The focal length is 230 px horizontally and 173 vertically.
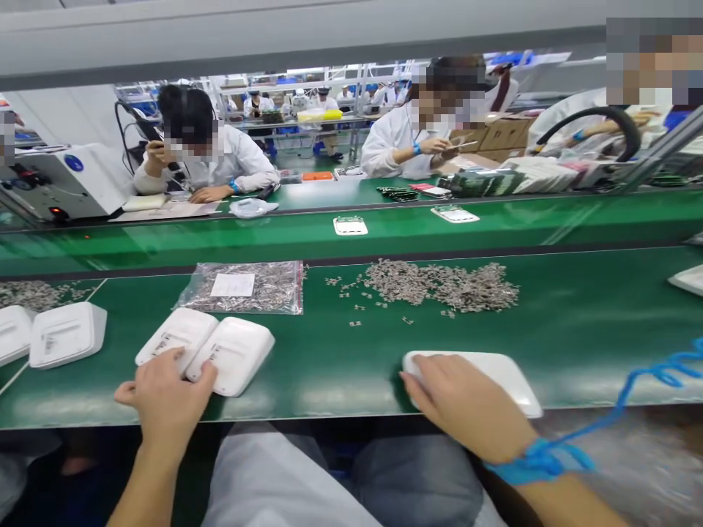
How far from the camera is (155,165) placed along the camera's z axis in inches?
27.24

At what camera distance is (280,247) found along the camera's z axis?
4.382ft

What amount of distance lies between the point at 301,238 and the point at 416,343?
108.7 cm

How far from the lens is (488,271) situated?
53.1cm

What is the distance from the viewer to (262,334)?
33.7cm

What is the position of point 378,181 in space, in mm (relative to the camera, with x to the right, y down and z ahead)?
(113, -502, 1128)

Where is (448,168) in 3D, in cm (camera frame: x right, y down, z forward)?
(55.0, -74.3, 153.8)

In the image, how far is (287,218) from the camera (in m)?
1.206

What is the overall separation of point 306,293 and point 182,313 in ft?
0.775

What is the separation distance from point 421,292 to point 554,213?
3.180ft

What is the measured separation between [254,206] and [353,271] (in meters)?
0.493

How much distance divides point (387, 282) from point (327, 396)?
29.3 cm

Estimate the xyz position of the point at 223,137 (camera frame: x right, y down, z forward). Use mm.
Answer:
(-507, -668, 831)

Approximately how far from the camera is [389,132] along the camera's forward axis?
106.5cm

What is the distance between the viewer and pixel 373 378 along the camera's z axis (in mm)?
357

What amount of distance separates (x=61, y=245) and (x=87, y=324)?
79.1cm

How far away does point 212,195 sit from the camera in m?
0.825

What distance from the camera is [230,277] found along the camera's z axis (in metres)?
0.434
